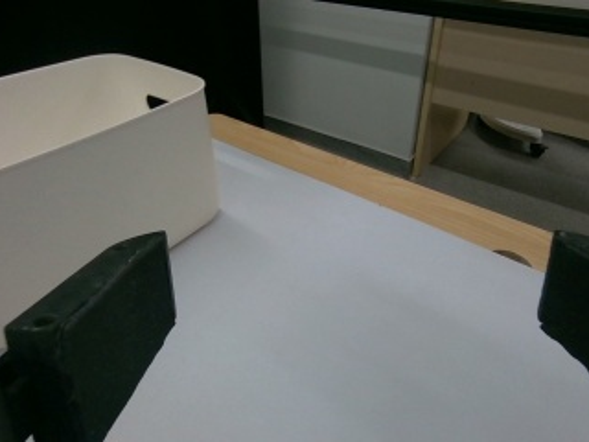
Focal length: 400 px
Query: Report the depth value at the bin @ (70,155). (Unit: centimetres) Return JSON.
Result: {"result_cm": 28.7}
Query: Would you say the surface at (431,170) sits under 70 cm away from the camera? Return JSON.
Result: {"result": false}
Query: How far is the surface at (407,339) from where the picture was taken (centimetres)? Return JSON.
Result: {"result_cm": 31.5}
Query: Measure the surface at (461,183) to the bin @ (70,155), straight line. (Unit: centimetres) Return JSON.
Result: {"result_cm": 152.6}
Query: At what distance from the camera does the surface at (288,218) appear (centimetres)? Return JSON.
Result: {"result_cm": 44.6}
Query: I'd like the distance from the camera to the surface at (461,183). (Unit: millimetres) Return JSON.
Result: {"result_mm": 1566}
